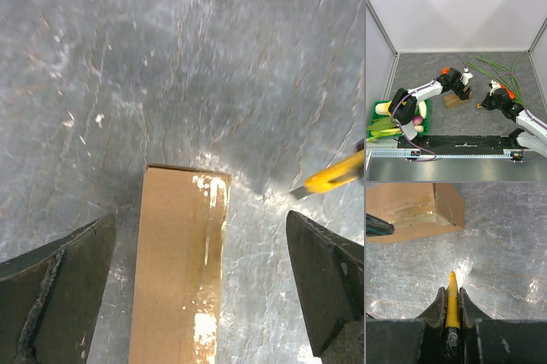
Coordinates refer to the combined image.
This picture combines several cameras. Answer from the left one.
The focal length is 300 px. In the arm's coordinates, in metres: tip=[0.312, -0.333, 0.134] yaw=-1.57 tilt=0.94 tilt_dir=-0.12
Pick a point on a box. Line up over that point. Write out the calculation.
Box: pixel (177, 265)
Spot straight below the gripper: (193, 218)
Gap right in the picture ≈ -0.010 m
Gap up in the picture ≈ -0.027 m
Picture right, in the arm's axes = (cos(yaw), sin(yaw)) = (cos(-1.57), sin(-1.57)) = (0.001, -1.000)
Picture up, in the arm's axes = (-sin(yaw), cos(yaw)) = (1.000, 0.001)
Move = gap right × picture right + gap up × picture up = -0.010 × (0.001, -1.000) + (-0.027) × (1.000, 0.001) = (-0.027, 0.010) m
Target = tip + move = (0.312, -0.333) + (-0.027, 0.010) = (0.285, -0.323) m
Distance to move = √((-0.027)² + 0.010²) = 0.029 m
Lined up already (within 0.02 m)? 0.029 ≥ 0.02, so no
